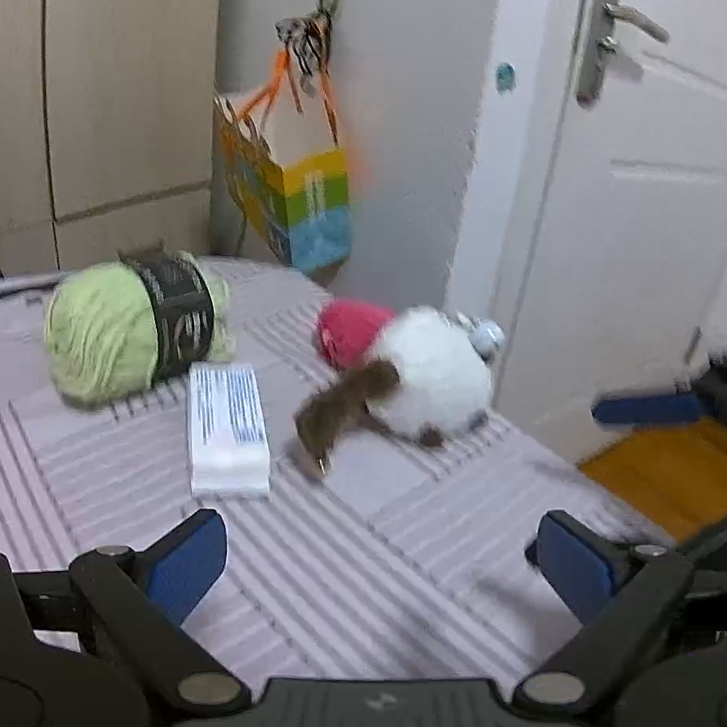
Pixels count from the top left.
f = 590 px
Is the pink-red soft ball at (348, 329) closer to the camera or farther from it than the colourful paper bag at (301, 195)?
closer

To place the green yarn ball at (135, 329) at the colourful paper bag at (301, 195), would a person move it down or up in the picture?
up

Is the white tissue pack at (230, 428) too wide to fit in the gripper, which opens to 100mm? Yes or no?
no

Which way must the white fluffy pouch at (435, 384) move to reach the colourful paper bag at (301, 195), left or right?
left

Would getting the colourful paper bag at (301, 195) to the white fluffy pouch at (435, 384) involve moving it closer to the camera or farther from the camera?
closer

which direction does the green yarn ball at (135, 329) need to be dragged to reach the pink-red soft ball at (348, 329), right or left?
right

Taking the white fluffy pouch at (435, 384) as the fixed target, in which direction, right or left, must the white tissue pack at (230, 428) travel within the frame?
right

